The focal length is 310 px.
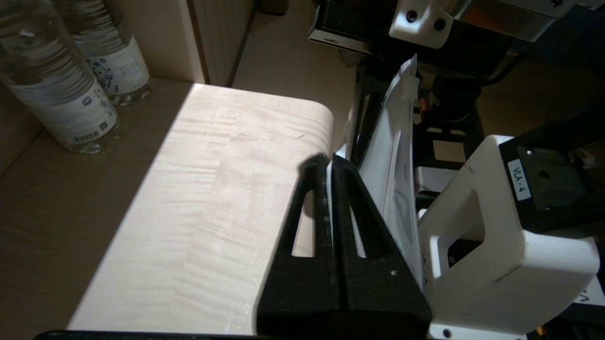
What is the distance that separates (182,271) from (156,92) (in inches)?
10.38

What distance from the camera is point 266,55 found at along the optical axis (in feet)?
5.503

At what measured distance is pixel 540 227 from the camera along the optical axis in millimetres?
239

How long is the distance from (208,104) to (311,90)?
1212mm

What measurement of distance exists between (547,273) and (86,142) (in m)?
0.470

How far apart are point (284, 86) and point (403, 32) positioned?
147.2 cm

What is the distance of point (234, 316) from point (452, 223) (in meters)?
0.297

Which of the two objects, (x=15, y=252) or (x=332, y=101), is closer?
(x=15, y=252)

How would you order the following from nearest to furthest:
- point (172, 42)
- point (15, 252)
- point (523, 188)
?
1. point (523, 188)
2. point (15, 252)
3. point (172, 42)

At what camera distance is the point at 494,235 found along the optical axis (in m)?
0.286

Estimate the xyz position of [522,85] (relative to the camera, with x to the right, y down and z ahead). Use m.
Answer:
(1.238, -0.512, 1.729)

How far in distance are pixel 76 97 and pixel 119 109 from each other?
10.7 centimetres

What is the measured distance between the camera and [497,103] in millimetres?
1647

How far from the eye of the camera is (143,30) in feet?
1.259

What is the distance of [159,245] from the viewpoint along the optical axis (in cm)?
31.0

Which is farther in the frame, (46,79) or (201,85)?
(201,85)

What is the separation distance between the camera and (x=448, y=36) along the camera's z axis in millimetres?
167

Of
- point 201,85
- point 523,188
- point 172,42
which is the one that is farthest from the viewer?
point 201,85

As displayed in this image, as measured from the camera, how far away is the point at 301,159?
0.383m

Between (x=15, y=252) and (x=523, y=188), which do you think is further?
(x=15, y=252)

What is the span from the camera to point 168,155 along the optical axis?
37.1 cm

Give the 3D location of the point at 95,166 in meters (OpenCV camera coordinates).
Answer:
(-0.245, -0.010, 0.355)

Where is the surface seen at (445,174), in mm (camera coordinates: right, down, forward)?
(255, -2, 552)
